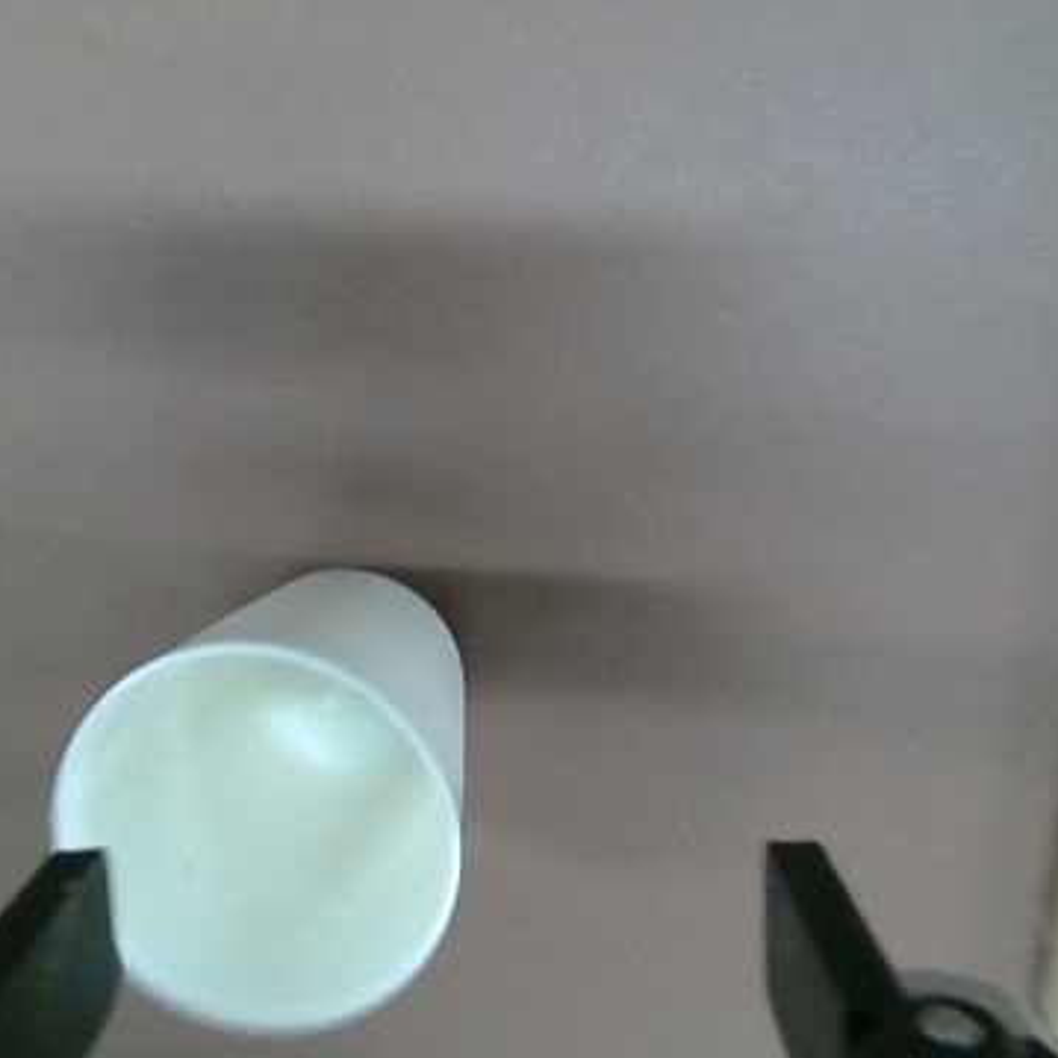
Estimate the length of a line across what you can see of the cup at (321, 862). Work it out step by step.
Real size ≈ 7.4 cm
Edges: (192, 639), (397, 994)
Size in the image = √((397 − 192)² + (994 − 639)²) = 410 px
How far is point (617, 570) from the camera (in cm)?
27.2
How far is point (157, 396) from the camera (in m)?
0.274
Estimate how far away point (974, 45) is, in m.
0.244
